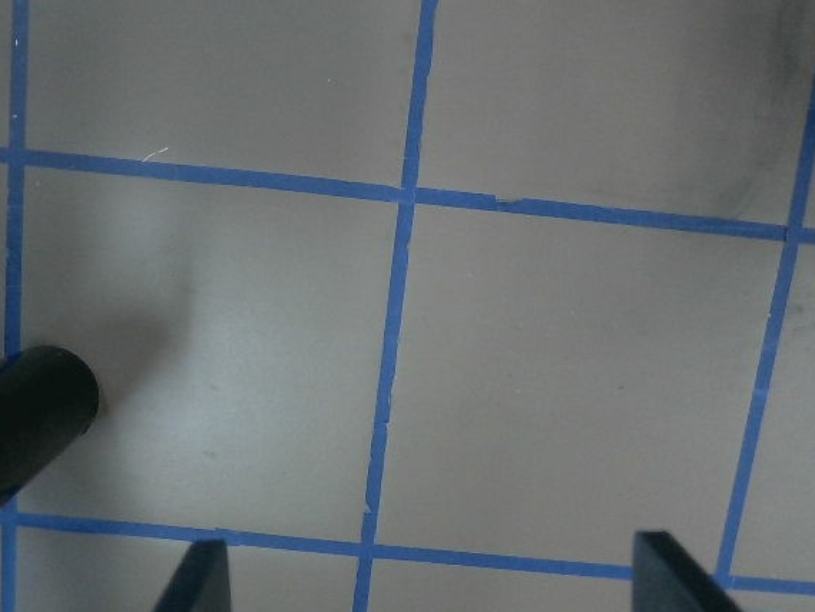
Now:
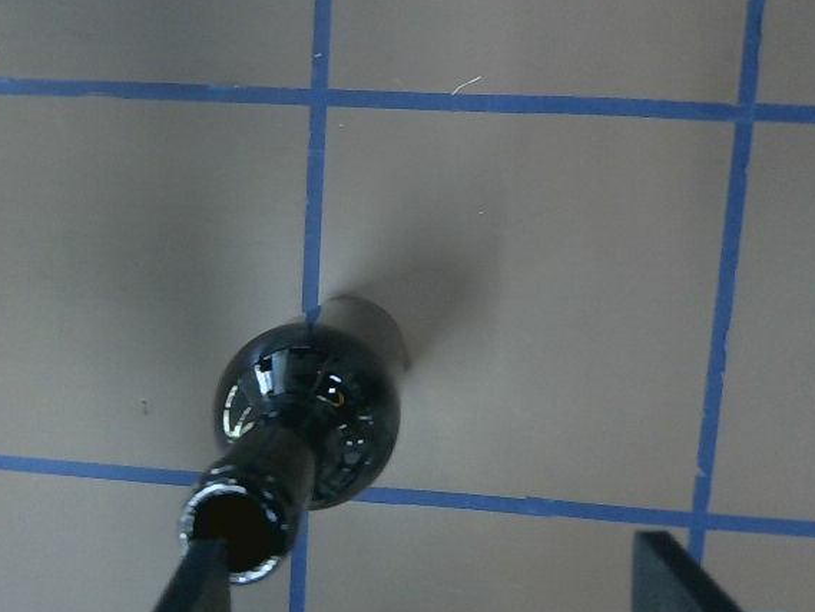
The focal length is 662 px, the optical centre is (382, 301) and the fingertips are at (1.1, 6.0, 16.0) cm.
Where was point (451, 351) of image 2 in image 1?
[146, 397]
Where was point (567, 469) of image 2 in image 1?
[252, 504]
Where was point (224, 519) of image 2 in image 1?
out of view
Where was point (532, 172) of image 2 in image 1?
[217, 238]
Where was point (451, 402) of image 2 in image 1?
[146, 443]
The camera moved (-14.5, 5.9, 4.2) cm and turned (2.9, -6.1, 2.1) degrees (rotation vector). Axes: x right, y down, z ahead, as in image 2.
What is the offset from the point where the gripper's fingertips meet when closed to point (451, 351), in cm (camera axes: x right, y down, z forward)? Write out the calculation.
Same point in image 1: (146, 397)
Lens distortion: small
With the camera's turn undone = (146, 397) rotated by (-2.9, 6.1, -2.1) degrees = (225, 435)
Parallax in x = 225 − 451 = -226 px
Pixels from centre = 225 − 382 = -157 px
Depth = (focal length × move right − pixels from centre × move ahead) / parallax = (662 × (-14.5) − (-157) × 4.2) / (-226) = (-9599 − (-659.4)) / (-226) = -8939.6 / (-226) = 39.6 cm
Right of the camera = (x − centre x) × depth / focal length = (451 − 382) × 39.6 / 662 = 4.1 cm
Down from the camera = (y − centre y) × depth / focal length = (351 − 301) × 39.6 / 662 = 3.0 cm
From the fingertips = (right, down, depth) − fingertips = (4.1, 3.0, 39.6) − (1.1, 6.0, 16.0) = (3.0, -3.0, 23.6) cm
Between the fingers? no
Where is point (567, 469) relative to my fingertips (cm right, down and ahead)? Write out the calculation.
Same point in image 1: (252, 504)
Lens distortion: small
With the camera's turn undone = (252, 504) rotated by (-2.9, 6.1, -2.1) degrees = (330, 541)
Parallax in x = 330 − 567 = -237 px
Pixels from centre = 330 − 382 = -52 px
Depth = (focal length × move right − pixels from centre × move ahead) / parallax = (662 × (-14.5) − (-52) × 4.2) / (-237) = (-9599 − (-218.4)) / (-237) = -9380.6 / (-237) = 39.6 cm
Right of the camera = (x − centre x) × depth / focal length = (567 − 382) × 39.6 / 662 = 11.1 cm
Down from the camera = (y − centre y) × depth / focal length = (469 − 301) × 39.6 / 662 = 10.0 cm
From the fingertips = (right, down, depth) − fingertips = (11.1, 10.0, 39.6) − (1.1, 6.0, 16.0) = (10.0, 4.0, 23.6) cm
Between the fingers? no
